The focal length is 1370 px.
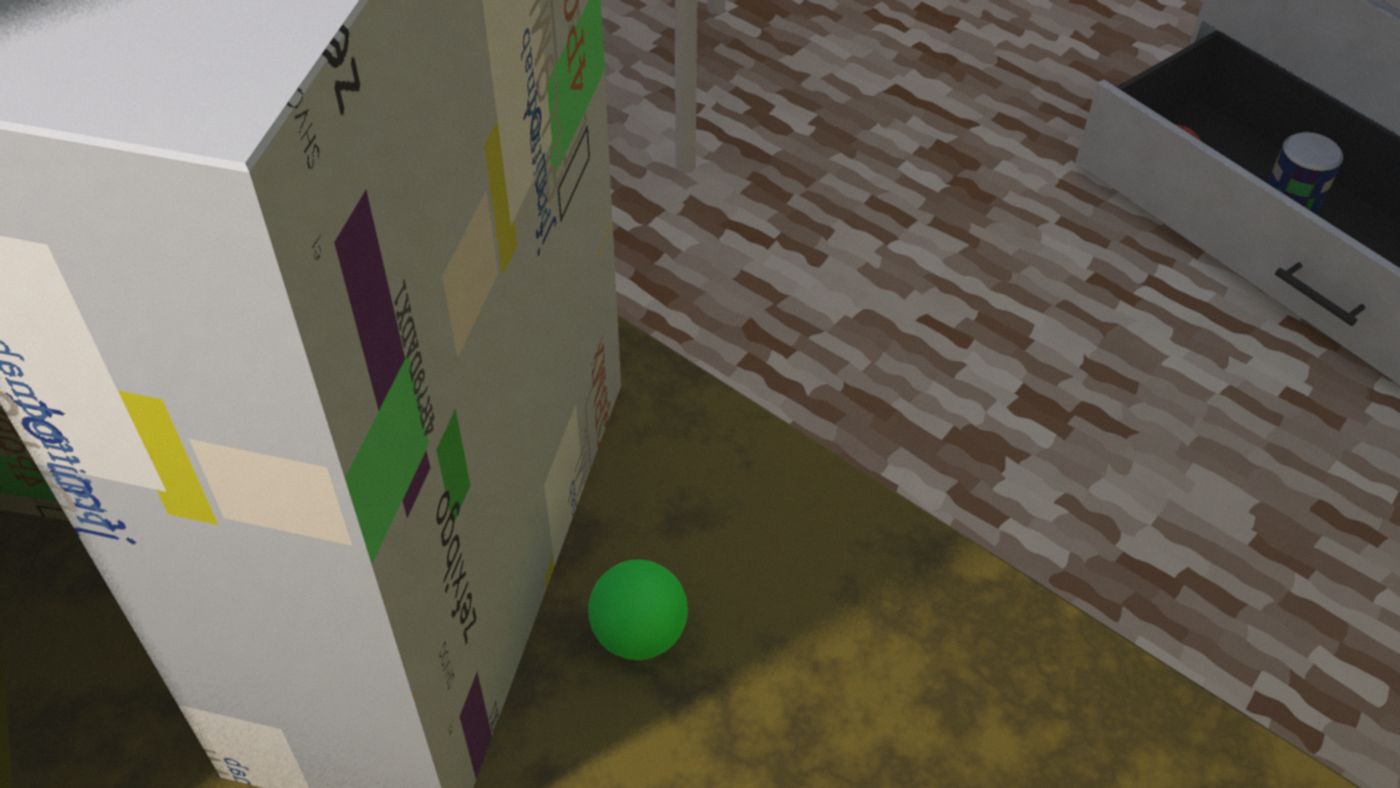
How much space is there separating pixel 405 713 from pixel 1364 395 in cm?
160.2

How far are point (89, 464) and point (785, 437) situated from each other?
23.2 centimetres

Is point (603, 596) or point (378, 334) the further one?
point (603, 596)

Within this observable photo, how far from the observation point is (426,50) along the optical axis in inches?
9.31

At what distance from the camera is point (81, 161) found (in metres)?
0.19

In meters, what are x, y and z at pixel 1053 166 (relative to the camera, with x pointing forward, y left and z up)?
(1.918, -0.493, 0.318)

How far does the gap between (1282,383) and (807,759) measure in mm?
1465

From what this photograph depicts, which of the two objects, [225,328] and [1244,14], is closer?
[225,328]

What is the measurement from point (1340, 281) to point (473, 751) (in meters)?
1.55

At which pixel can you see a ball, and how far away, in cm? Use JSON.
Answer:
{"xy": [637, 609], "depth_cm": 36.8}

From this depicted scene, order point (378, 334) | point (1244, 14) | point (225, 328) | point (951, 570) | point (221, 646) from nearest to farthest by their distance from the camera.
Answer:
point (225, 328)
point (378, 334)
point (221, 646)
point (951, 570)
point (1244, 14)

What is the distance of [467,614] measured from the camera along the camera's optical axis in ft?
1.07

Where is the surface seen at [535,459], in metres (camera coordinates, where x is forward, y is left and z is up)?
(0.361, 0.043, -0.017)

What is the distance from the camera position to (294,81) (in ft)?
0.64

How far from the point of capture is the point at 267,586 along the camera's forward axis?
0.27m

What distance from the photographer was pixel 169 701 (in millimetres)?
377

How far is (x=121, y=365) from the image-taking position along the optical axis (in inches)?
8.92

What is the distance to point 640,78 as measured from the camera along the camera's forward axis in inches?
80.25
